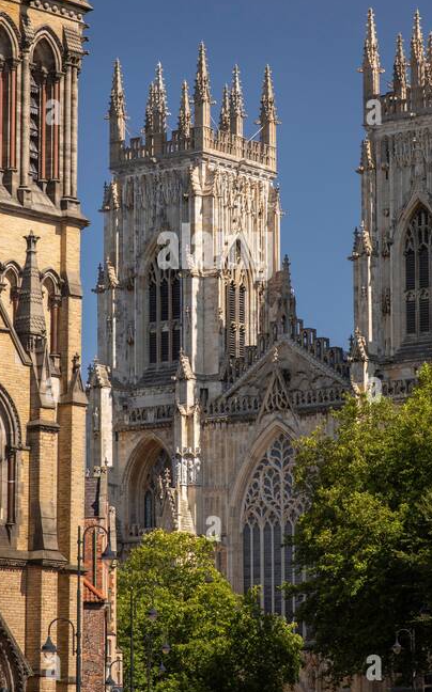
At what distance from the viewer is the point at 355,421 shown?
76.3m

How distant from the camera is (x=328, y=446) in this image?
247 ft

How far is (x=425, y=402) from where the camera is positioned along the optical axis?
2777 inches

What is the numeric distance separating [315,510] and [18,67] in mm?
17178

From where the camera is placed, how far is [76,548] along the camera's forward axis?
235 ft

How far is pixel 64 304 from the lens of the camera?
74.0 metres

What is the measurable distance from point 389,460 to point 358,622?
5.91 meters

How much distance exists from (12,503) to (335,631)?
10.2 meters

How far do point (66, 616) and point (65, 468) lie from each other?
4.48 meters

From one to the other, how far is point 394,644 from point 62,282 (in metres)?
16.8

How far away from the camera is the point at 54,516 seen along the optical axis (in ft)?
229

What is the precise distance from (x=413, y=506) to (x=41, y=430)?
11.2m

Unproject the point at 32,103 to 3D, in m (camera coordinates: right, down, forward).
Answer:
(-5.91, -7.84, 75.43)

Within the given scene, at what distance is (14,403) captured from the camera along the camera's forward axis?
6904 cm

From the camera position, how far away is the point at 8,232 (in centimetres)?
7288

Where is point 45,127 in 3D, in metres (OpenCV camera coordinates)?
(-5.50, -7.06, 75.50)

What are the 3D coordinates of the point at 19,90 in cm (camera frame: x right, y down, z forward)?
(-623, -813, 7423)

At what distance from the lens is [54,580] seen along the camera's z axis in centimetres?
6883
